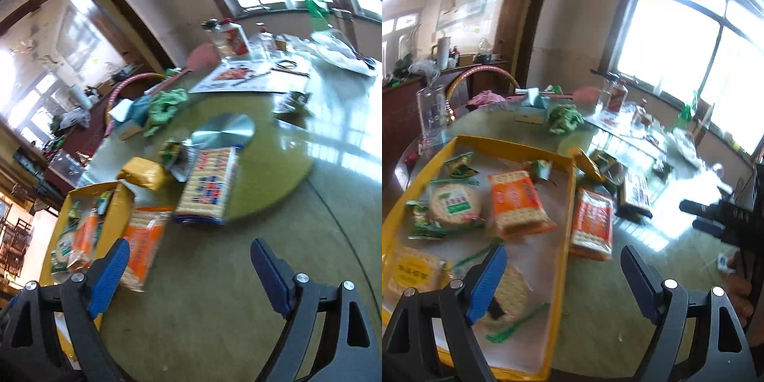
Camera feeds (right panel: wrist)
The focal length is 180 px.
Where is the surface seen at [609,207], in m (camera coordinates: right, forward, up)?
(0.059, 0.283, -0.026)

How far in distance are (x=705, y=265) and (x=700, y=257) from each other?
0.024 metres

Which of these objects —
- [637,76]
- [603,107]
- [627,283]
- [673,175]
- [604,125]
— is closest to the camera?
[627,283]

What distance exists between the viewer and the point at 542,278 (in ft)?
0.615

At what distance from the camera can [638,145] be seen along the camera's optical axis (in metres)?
0.564

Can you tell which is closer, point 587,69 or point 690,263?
point 690,263

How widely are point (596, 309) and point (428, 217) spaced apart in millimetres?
255

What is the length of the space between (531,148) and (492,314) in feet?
0.827

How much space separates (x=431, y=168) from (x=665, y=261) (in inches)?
17.25

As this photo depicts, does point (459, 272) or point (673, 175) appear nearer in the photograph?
point (459, 272)

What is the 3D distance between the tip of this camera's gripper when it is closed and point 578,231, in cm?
10.7

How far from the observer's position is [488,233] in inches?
8.01

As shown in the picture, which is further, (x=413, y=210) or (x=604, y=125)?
(x=604, y=125)

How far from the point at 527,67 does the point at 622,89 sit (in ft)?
4.137

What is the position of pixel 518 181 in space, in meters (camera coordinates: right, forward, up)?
(-0.074, 0.240, 0.013)

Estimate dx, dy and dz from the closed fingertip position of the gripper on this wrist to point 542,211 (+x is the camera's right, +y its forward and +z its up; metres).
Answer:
(-0.028, 0.078, 0.017)

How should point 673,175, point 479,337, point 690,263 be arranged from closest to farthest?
point 479,337
point 690,263
point 673,175

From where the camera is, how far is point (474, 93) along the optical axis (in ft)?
3.751

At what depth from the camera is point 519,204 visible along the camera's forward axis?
0.211 m

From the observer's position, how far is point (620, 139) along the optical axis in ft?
1.798

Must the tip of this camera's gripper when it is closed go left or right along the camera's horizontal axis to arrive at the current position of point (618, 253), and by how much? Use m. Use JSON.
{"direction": "right", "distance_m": 0.084}

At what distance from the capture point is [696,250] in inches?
13.05

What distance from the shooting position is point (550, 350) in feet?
0.367

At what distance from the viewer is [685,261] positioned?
303 millimetres

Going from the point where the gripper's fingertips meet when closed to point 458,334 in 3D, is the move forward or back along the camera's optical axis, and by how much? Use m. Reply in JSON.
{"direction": "back", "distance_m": 0.089}

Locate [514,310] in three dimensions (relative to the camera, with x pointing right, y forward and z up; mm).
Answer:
(-57, 144, -118)

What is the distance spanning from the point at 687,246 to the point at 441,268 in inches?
17.39
